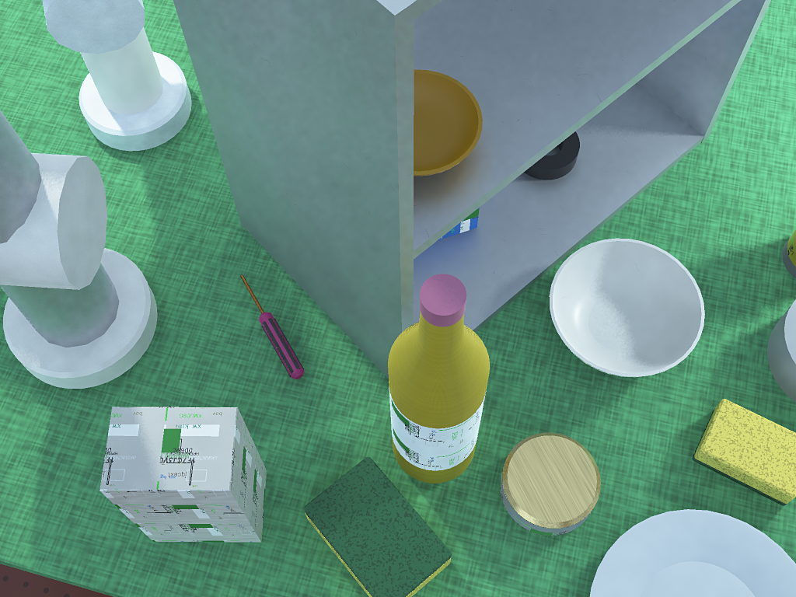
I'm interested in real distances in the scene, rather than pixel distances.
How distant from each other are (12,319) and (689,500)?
64.2 centimetres

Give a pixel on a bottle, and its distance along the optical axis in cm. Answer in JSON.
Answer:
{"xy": [437, 385], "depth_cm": 69.4}

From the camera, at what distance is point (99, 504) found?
0.872m

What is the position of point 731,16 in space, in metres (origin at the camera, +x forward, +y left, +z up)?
(0.893, -0.305, 0.258)

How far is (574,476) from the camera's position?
843 mm

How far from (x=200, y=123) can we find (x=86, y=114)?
118 millimetres

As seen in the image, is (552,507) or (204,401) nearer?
(552,507)

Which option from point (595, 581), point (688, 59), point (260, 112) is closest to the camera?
point (260, 112)

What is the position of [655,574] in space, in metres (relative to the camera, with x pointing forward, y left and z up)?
(0.835, -0.220, -0.236)

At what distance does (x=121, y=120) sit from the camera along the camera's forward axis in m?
1.019

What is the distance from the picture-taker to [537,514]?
2.718ft

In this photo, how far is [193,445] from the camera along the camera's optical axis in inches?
28.46

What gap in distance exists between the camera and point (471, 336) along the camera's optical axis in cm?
70.3

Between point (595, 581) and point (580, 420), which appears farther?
point (580, 420)

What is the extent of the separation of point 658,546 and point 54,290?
21.84 inches

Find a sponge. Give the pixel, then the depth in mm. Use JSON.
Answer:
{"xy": [750, 452], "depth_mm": 856}

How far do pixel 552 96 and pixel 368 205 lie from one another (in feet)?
0.613

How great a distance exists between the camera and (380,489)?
844 millimetres

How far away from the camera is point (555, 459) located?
0.850 metres
